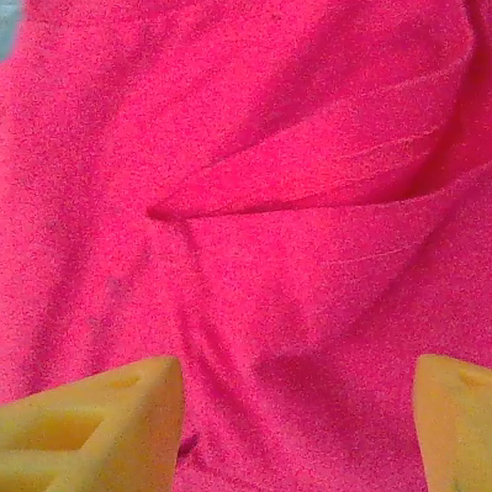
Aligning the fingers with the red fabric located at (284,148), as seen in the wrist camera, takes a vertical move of 16 millimeters up.
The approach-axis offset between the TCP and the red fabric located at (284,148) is 86 millimeters.
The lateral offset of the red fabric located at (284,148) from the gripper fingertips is 4 millimeters left.
